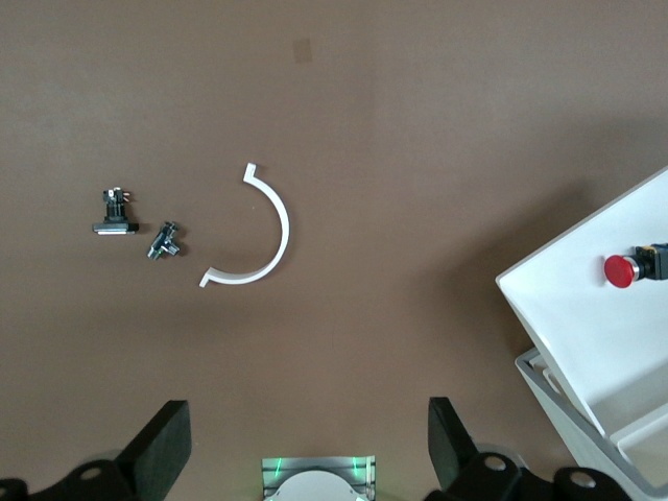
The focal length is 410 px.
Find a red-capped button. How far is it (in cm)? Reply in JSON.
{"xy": [620, 273], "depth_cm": 45.0}
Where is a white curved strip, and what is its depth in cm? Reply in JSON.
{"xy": [233, 279], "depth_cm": 60.0}
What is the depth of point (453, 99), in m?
0.555
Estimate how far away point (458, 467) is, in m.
0.114
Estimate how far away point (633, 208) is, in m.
0.450
